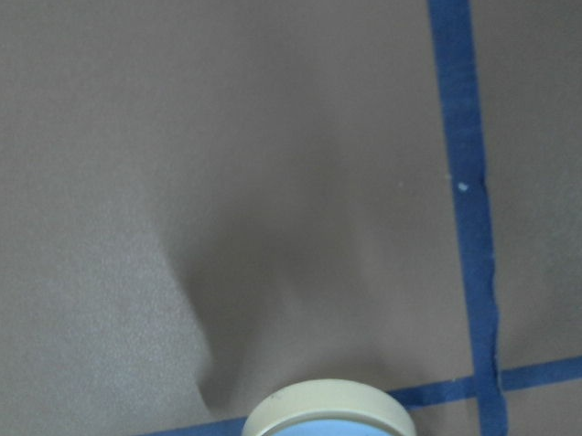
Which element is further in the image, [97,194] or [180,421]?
[180,421]

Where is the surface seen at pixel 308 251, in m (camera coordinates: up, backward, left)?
(-0.011, -0.140, -0.006)

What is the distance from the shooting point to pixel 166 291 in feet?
0.481

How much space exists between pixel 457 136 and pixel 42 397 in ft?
0.579

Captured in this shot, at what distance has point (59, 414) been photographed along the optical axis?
16.6 cm

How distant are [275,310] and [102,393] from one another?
7.8cm

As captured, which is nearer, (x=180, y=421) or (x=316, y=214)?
(x=316, y=214)

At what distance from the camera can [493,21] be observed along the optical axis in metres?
0.116

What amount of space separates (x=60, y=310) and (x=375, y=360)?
0.374ft

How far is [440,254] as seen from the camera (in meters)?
0.140

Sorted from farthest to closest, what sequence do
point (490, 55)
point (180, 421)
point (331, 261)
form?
point (180, 421) → point (331, 261) → point (490, 55)

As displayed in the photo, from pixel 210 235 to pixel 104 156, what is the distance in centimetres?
4.0

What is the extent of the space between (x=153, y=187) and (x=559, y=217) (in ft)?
0.425

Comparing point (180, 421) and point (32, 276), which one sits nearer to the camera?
point (32, 276)

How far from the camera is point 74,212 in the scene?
13.6 centimetres

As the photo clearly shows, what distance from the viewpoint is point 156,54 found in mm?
119

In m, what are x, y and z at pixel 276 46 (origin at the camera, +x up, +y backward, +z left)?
(0.048, -0.118, 0.004)

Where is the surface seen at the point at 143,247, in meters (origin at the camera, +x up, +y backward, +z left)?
(-0.010, -0.140, 0.049)

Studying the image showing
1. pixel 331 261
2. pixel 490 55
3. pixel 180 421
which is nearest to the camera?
pixel 490 55

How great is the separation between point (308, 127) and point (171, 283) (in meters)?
0.070

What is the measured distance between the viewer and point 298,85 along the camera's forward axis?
12.1 cm

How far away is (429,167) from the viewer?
5.12 inches

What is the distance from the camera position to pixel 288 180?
13.1cm
